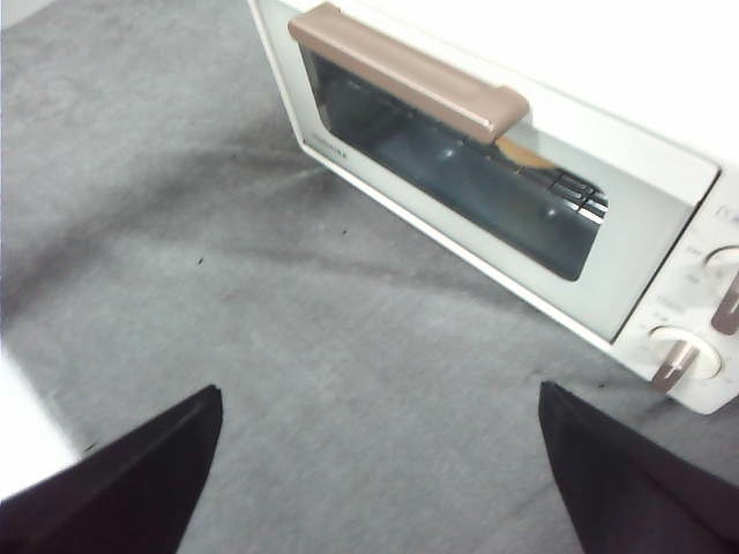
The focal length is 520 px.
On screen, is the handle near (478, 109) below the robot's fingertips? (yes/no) no
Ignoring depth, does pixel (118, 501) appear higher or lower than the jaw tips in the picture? lower
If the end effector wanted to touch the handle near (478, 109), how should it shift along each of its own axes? 43 mm to the right, 57 mm up, 138 mm forward
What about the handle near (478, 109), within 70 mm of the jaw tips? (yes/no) no
